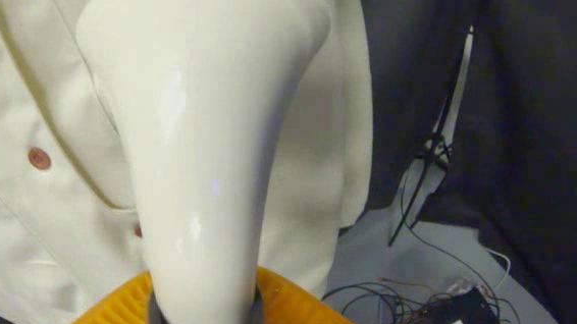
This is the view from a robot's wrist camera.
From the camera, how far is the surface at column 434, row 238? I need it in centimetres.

132.3 centimetres

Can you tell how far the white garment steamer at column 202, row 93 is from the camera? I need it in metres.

0.089 metres

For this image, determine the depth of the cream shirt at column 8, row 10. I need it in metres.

0.098 metres

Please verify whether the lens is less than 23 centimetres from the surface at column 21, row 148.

yes

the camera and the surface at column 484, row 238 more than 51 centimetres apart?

yes

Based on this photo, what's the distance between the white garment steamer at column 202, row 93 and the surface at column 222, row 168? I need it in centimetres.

2.5 centimetres

